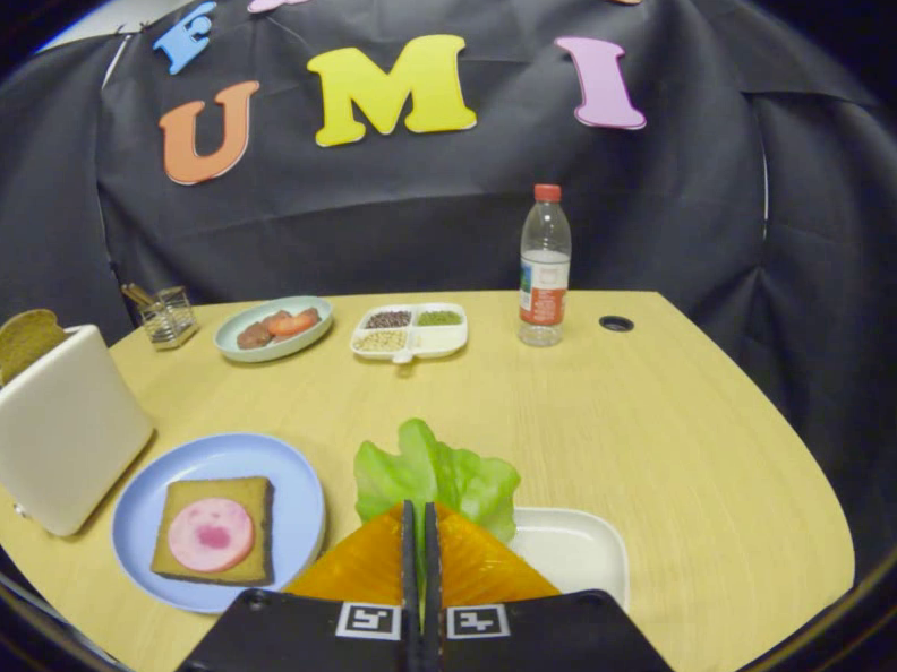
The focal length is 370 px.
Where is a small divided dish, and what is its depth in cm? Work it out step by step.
Location: (398, 341)
Edge pixels: (351, 335), (466, 331)
Size in pixels = sqrt((466 - 351)^2 + (335 - 331)^2) = 115 px
True size: about 17.1 cm
Distance = focal length * true size / size in pixels = 370 * 17.1 / 115 = 55.0 cm
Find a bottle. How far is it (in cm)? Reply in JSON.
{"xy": [544, 231], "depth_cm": 40.1}
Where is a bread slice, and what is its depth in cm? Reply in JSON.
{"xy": [247, 491], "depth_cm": 24.4}
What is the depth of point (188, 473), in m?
0.276
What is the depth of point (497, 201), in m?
0.713
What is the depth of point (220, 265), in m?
0.811
